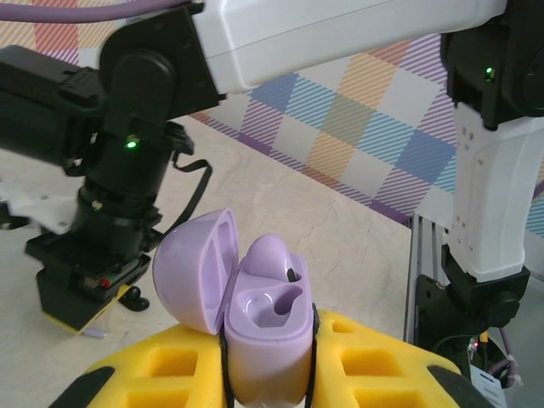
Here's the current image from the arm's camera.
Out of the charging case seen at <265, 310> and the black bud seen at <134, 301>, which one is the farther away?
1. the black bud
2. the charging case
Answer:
1. the black bud
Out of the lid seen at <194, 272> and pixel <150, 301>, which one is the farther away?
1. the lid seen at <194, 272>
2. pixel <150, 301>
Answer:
2. pixel <150, 301>
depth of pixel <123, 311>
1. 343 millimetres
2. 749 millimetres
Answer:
1. 343 millimetres
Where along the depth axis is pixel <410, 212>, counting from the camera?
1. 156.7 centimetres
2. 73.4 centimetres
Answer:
2. 73.4 centimetres
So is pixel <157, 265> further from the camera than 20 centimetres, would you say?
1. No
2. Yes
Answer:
1. No
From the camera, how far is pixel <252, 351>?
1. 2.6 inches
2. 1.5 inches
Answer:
1. 2.6 inches
